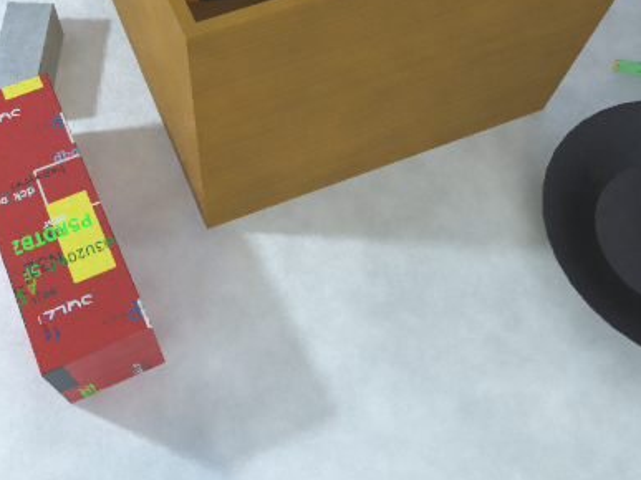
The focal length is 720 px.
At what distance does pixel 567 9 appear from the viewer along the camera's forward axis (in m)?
0.483

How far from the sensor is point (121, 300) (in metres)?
0.428

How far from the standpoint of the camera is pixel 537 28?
19.27 inches

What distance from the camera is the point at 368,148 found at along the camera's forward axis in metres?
0.538

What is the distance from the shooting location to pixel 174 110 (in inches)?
18.77

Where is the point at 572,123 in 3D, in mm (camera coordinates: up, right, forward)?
(97, 207, 614)

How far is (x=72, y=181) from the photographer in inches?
18.03

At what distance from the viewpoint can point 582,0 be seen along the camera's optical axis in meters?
0.482

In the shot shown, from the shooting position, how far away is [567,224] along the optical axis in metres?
0.557

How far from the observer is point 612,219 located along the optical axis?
0.575 metres
